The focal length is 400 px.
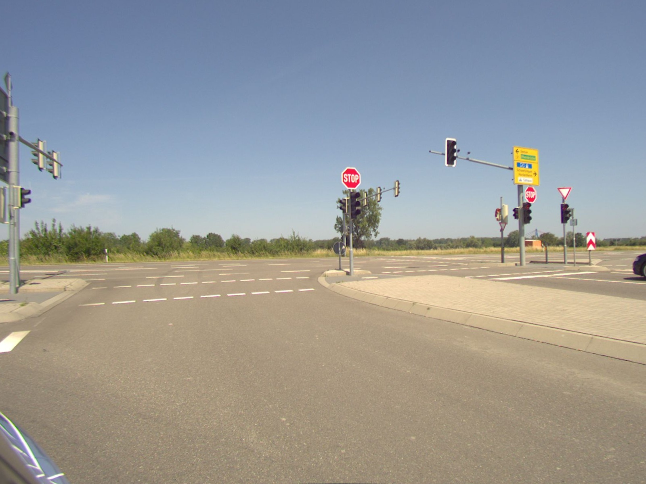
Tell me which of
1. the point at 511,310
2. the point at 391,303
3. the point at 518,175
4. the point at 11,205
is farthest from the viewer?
the point at 518,175

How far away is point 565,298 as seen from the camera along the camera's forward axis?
752 cm

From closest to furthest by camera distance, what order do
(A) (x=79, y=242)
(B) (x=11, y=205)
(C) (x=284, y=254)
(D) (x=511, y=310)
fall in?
(D) (x=511, y=310) → (B) (x=11, y=205) → (A) (x=79, y=242) → (C) (x=284, y=254)

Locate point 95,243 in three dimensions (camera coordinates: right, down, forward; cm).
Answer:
(-1921, 7, 3505)

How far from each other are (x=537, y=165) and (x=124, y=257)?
34382mm

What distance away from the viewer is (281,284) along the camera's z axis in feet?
46.7

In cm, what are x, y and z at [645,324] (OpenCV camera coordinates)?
(429, 106, 516)

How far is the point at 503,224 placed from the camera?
2337cm

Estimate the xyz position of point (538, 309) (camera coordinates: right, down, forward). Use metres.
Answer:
(3.52, 1.08, 6.41)

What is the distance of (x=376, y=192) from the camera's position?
1430 inches

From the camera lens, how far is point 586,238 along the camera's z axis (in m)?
16.8

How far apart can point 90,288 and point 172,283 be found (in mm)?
2581

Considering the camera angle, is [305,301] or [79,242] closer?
[305,301]

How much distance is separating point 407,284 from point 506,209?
50.4ft

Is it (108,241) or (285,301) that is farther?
(108,241)

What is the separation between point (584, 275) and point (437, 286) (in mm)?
7249

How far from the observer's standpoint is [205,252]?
39775mm

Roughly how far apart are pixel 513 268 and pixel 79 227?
34.6m

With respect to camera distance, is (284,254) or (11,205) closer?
(11,205)

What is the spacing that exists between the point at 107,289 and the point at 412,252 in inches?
1477

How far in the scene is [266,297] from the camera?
10585 millimetres

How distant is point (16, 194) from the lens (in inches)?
551

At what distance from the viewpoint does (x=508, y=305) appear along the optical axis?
709cm
